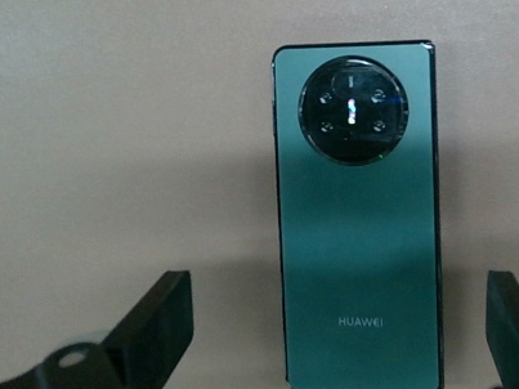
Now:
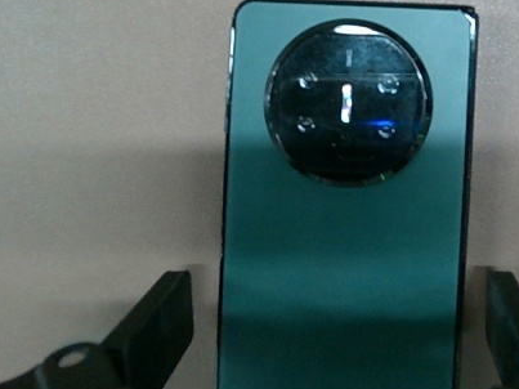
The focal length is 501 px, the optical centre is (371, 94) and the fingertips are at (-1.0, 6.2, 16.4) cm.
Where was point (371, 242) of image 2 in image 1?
[376, 201]
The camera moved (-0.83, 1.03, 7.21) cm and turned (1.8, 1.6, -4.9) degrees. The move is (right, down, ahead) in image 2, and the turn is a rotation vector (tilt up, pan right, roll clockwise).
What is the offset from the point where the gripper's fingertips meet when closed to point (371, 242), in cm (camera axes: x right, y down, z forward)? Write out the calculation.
Match in image 1: (376, 201)
Lens distortion: small
Without the rotation = (376, 201) rotated by (-1.8, -1.6, 4.9) degrees = (352, 217)
Parallax in y = 217 - 242 = -25 px
Pixels from centre = 217 - 94 = 123 px
Depth = (focal length * move down - pixels from centre * move ahead) / parallax = (501 * 1.03 - 123 * 7.21) / (-25) = (516.03 - 886.83) / (-25) = -370.8 / (-25) = 14.8 cm
Right of the camera = (x - centre x) * depth / focal length = (371 - 371) * 14.8 / 501 = 0.0 cm
Down from the camera = (y - centre y) * depth / focal length = (242 - 94) * 14.8 / 501 = 4.4 cm
From the fingertips = (right, down, depth) - fingertips = (0.0, 4.4, 14.8) - (-1.0, 6.2, 16.4) = (1.0, -1.8, -1.6) cm
Would the fingertips close on that exact spot? no
